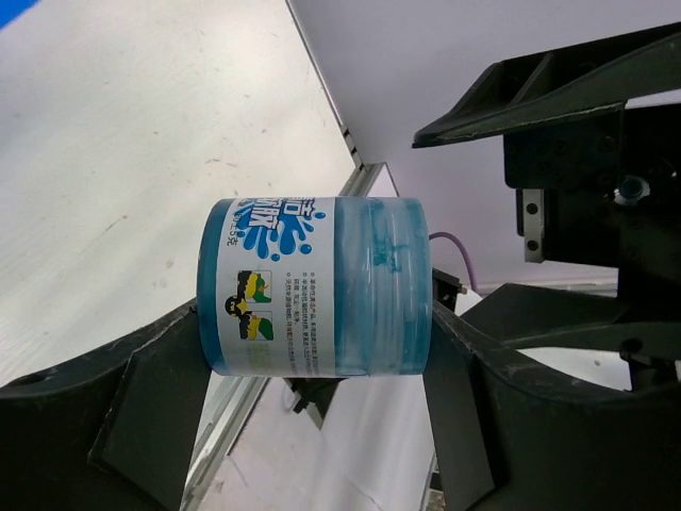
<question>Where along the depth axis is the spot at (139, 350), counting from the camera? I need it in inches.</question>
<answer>About 3.7 in.</answer>
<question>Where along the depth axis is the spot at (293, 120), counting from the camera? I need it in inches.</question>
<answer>About 18.6 in.</answer>
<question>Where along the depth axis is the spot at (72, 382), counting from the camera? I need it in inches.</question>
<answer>About 2.9 in.</answer>
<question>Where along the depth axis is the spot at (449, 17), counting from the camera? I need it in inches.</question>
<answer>About 19.7 in.</answer>
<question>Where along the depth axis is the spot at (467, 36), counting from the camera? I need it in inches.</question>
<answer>About 20.0 in.</answer>
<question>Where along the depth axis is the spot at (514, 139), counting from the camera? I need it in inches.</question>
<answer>About 7.9 in.</answer>
